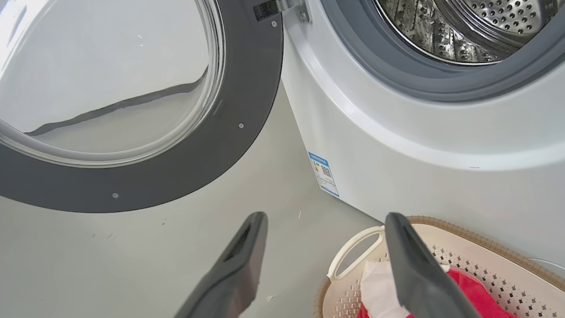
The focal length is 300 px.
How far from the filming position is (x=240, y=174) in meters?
1.05

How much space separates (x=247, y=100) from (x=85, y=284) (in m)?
0.74

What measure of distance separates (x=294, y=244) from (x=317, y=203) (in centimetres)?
14.3

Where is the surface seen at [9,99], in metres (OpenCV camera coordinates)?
(-0.330, -0.071, 0.396)

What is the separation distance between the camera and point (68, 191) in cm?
45.5

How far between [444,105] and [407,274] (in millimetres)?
344

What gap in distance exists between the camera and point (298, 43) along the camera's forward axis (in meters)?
0.52

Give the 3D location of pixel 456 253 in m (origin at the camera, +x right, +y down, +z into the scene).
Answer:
(0.257, 0.139, 0.401)

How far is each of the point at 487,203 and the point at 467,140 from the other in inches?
3.38

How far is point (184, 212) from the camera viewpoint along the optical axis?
97.2 centimetres

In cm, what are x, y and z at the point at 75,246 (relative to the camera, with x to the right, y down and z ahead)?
(-67.9, 29.1, 101.2)

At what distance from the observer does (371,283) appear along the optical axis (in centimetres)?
42.9

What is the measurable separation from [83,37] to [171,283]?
1.829ft

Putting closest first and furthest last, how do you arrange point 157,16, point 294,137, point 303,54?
point 157,16 → point 303,54 → point 294,137

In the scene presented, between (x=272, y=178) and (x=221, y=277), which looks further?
(x=272, y=178)

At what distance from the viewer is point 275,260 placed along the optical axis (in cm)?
67.3

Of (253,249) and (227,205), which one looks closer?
(253,249)

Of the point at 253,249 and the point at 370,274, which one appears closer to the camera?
the point at 253,249

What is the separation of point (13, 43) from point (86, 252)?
2.595ft

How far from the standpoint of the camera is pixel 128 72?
43.1 cm

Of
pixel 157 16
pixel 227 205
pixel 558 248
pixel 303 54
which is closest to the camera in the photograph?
pixel 558 248

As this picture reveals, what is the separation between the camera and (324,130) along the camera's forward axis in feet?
1.92

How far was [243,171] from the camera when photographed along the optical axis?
1.06 metres
